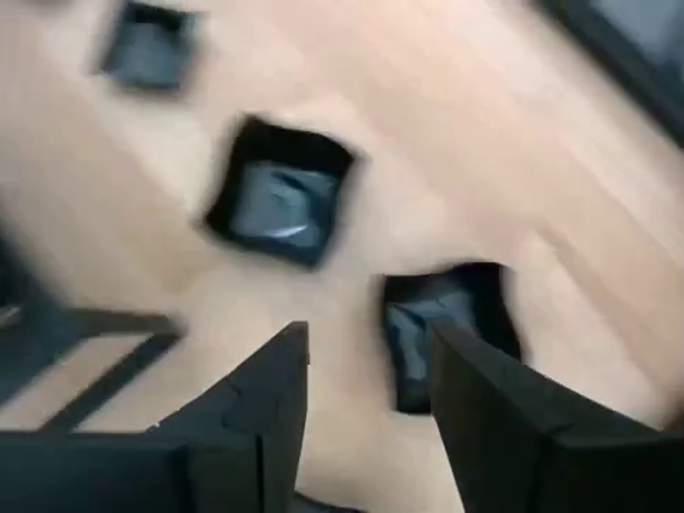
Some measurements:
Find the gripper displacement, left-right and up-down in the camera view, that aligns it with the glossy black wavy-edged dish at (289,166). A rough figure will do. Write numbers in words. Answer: Left by three centimetres, up by zero centimetres.
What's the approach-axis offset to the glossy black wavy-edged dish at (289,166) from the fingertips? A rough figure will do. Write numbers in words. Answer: Twenty-three centimetres.
